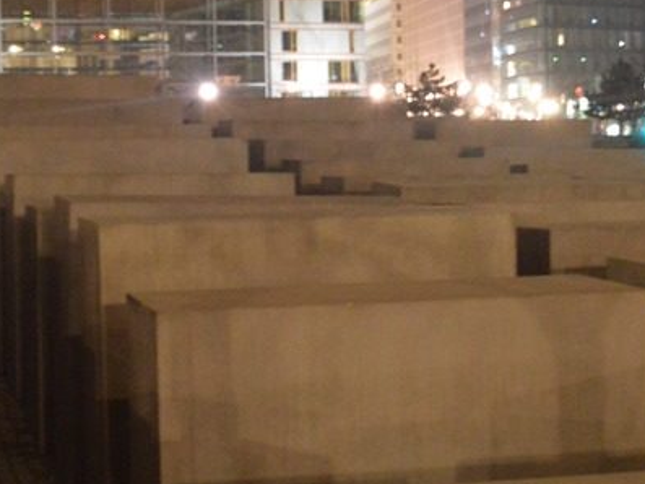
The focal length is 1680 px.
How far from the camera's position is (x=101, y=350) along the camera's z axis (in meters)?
9.17

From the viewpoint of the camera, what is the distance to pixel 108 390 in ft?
29.9

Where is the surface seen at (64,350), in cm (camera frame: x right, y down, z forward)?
(-157, 66, 1049)

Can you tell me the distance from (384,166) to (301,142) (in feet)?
8.36

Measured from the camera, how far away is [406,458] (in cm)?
791

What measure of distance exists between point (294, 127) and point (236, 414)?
15609mm

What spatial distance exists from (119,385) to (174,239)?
880 millimetres

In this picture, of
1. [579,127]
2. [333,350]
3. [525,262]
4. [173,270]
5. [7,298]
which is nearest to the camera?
[333,350]

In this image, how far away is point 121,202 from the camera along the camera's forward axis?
1150cm

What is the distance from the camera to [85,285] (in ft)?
32.0

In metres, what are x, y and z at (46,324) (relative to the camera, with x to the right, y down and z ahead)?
(-1.81, 0.54, 11.29)

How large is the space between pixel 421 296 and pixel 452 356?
459 millimetres

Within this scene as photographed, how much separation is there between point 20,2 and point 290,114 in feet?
146

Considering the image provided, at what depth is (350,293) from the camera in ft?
28.1

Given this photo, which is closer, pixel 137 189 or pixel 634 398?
pixel 634 398

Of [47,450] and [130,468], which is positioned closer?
[130,468]

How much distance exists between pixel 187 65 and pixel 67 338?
57879 mm

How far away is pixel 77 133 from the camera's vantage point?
676 inches

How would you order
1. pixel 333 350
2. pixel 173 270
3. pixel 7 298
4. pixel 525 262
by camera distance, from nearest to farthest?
pixel 333 350 → pixel 173 270 → pixel 525 262 → pixel 7 298

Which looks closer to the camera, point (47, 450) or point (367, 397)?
point (367, 397)

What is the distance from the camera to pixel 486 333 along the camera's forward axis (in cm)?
799

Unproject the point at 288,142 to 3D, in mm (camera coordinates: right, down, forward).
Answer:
(-394, -1173, 19932)

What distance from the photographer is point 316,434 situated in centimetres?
789
